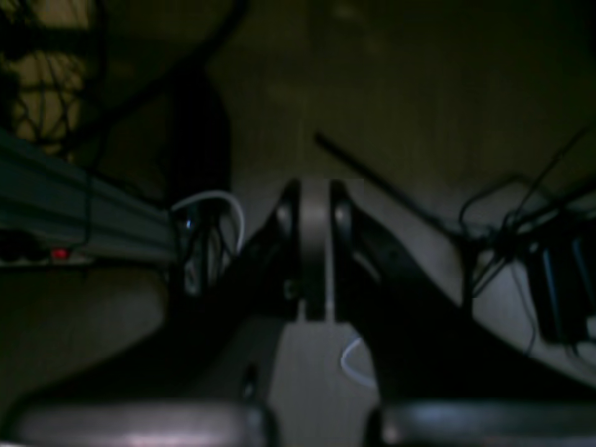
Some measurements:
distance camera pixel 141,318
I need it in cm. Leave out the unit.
64.5
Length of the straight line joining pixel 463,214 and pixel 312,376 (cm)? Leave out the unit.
46.3
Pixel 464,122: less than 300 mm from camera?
No
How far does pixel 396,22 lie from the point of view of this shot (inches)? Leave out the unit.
28.6
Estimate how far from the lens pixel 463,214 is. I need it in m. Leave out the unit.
0.695
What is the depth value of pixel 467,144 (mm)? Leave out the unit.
710
